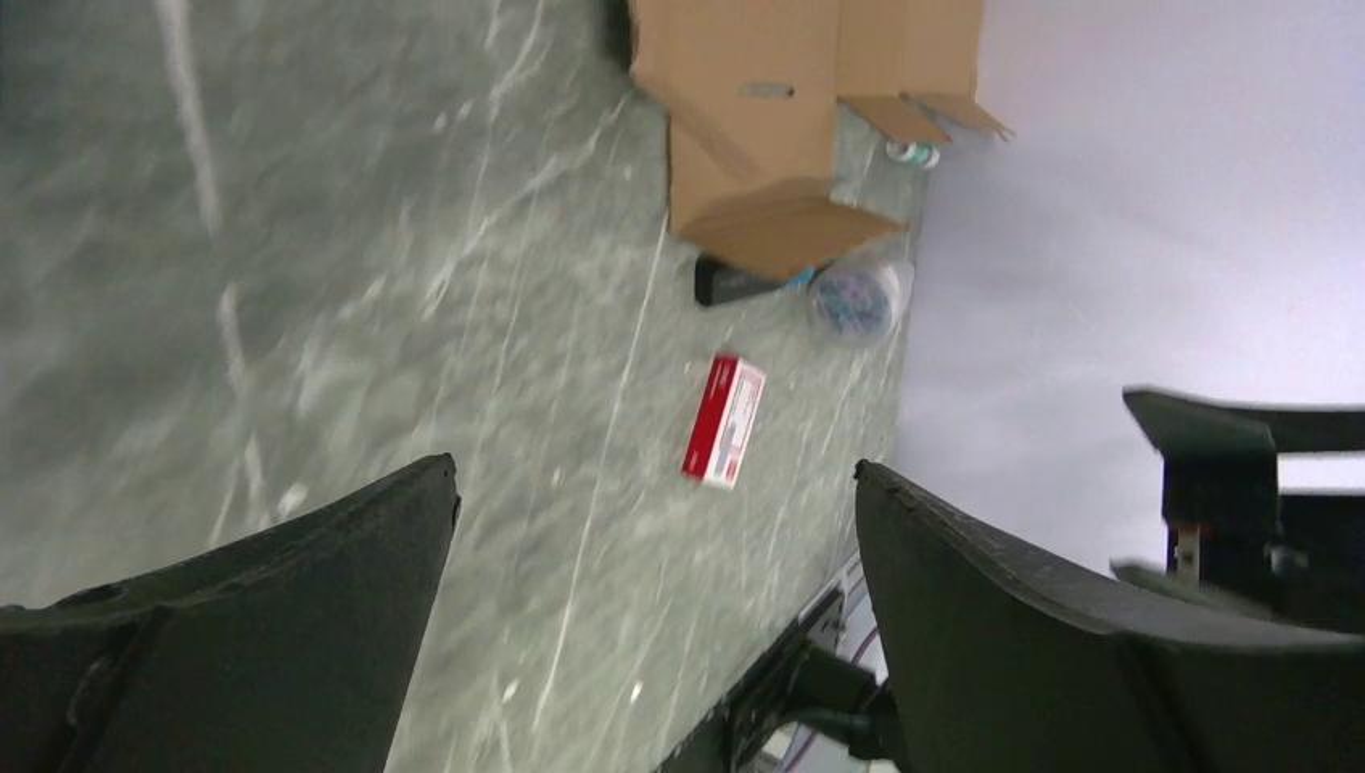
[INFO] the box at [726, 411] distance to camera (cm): 37.5
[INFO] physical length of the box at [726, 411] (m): 0.069
